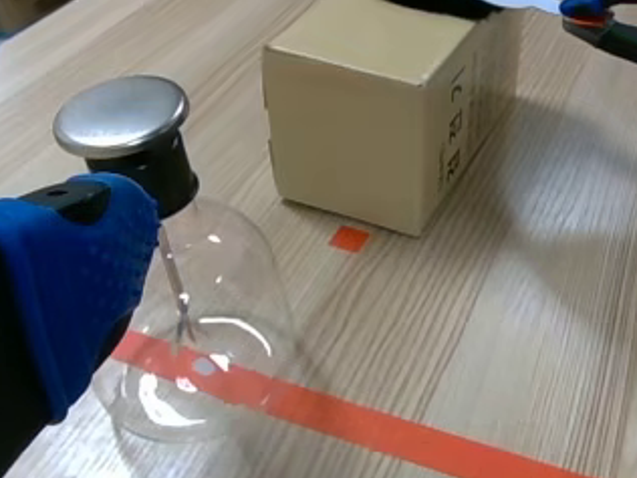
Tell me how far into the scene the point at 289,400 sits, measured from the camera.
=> In this image, the depth of the point at 289,400 is roughly 386 mm.
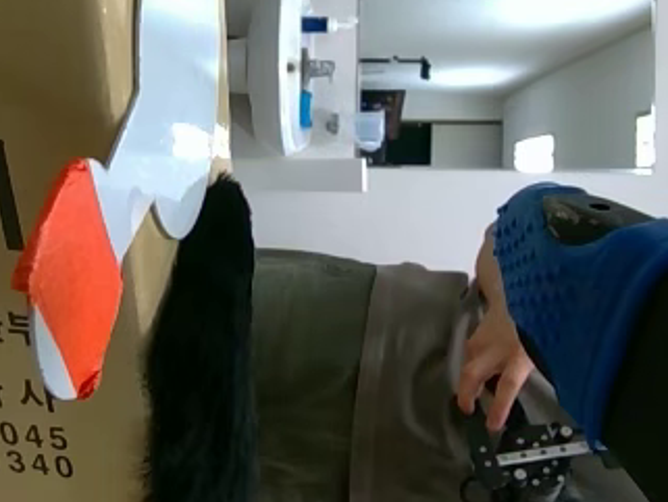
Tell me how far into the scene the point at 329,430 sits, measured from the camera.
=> In this image, the depth of the point at 329,430 is roughly 1090 mm.
